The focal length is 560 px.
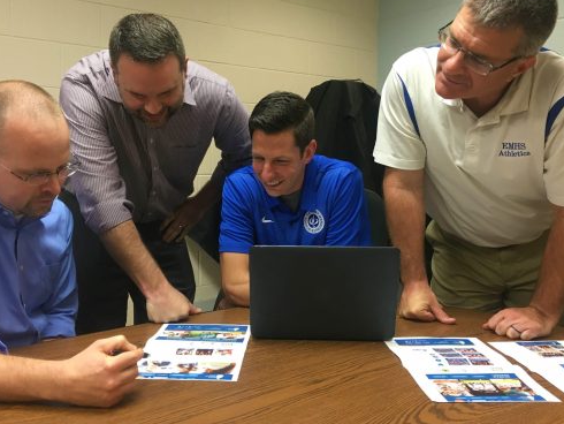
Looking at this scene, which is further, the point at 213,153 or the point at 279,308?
the point at 213,153

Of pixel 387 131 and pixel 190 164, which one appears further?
pixel 190 164

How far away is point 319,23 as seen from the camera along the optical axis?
3958mm

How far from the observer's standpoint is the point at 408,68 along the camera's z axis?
67.5 inches

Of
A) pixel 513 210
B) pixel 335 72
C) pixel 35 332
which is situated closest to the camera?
pixel 35 332

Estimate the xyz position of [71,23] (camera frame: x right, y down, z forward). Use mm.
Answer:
(-1111, -995, 2930)

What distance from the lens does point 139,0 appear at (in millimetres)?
3139

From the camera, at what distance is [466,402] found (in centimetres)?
103

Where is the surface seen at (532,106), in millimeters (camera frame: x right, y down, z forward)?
(681, -287, 1545)

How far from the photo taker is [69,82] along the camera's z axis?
6.12 ft

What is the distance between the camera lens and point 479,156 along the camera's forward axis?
1621 mm

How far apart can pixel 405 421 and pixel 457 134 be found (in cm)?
95

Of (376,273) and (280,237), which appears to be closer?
(376,273)

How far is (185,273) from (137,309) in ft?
0.80

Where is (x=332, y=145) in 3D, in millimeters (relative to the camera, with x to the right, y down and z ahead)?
(299, -396, 3363)

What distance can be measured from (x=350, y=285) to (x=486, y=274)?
786 millimetres

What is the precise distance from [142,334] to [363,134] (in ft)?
7.44

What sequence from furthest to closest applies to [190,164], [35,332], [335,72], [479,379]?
[335,72]
[190,164]
[35,332]
[479,379]

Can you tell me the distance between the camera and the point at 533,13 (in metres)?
1.38

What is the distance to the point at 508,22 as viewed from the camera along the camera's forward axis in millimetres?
1375

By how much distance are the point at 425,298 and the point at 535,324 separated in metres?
0.28

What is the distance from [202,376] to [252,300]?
0.25 m

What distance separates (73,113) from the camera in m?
1.81
